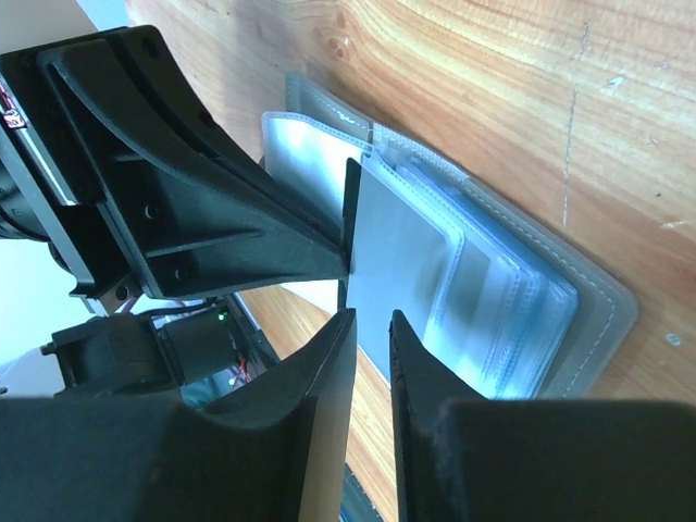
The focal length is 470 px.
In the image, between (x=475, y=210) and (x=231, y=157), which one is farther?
(x=231, y=157)

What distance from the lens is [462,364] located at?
0.15m

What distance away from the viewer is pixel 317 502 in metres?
0.08

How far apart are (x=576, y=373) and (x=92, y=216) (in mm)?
182

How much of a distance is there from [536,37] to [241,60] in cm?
19.8

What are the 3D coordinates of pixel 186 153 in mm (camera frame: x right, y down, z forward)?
(-59, -39, 177)

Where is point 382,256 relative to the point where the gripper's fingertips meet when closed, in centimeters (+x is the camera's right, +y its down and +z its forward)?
(0.5, -2.0, 1.8)

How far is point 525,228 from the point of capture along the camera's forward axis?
12.0 centimetres

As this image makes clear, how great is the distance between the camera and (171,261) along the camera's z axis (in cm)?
20.2

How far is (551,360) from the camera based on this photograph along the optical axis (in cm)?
11.7

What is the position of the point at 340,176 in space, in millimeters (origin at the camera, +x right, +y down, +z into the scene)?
(-2, -31, 175)

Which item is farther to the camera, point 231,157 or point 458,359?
point 231,157

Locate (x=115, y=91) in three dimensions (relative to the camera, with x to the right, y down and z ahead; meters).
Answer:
(-0.080, -0.059, 0.168)

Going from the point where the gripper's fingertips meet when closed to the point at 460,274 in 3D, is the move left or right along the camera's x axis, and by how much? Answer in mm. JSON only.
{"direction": "right", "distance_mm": 26}

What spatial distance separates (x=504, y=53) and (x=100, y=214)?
164 mm

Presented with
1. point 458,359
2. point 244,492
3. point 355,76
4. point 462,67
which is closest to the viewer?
point 244,492

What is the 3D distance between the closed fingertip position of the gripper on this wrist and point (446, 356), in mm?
29

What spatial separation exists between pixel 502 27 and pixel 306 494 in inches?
4.27

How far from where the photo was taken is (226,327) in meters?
0.45

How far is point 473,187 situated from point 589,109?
0.135ft

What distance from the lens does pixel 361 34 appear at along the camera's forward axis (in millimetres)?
160

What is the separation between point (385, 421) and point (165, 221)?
0.484 ft

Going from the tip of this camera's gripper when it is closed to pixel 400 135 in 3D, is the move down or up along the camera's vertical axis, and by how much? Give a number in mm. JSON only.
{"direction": "up", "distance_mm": 60}

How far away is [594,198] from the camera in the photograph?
0.10 meters

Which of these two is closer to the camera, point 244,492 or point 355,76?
point 244,492

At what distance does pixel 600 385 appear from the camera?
0.12 m

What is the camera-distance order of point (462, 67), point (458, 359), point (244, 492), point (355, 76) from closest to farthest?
point (244, 492) < point (462, 67) < point (458, 359) < point (355, 76)
